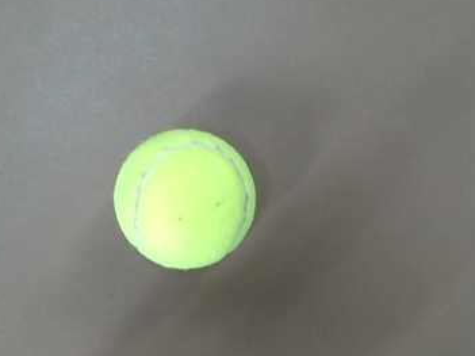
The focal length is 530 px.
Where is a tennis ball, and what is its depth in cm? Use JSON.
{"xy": [183, 191], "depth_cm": 22.2}
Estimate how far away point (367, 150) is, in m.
0.28
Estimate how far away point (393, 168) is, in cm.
27.9
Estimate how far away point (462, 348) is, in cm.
29.9
